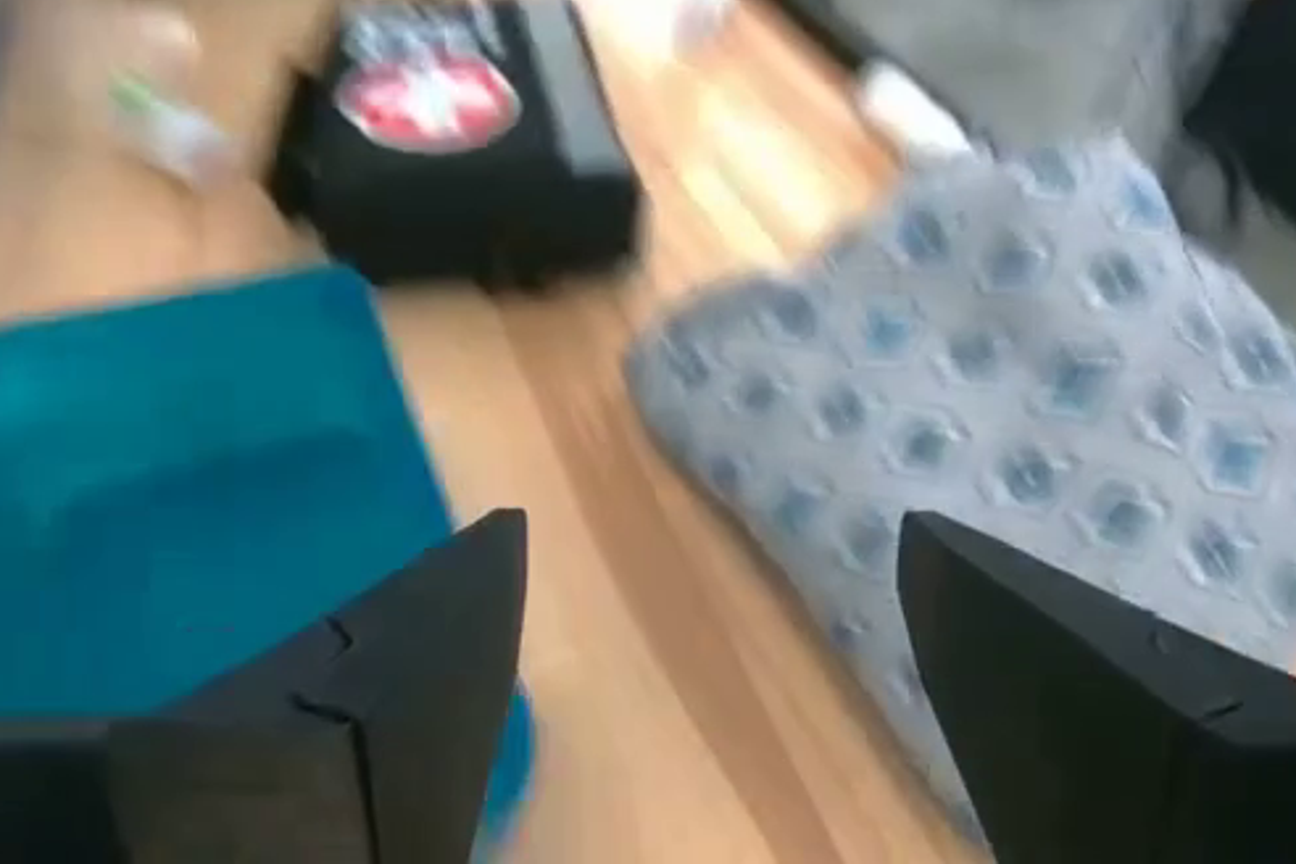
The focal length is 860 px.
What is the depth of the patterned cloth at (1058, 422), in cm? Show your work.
Actual span: about 16.1 cm
Edges: (814, 616), (1240, 280)
Span in the image = sqrt((1240 - 814)^2 + (616 - 280)^2) = 543 px
Depth = focal length * actual span / span in the image = 860 * 16.1 / 543 = 25.5 cm
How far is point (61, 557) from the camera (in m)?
0.27
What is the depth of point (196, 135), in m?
0.39
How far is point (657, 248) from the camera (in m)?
0.40
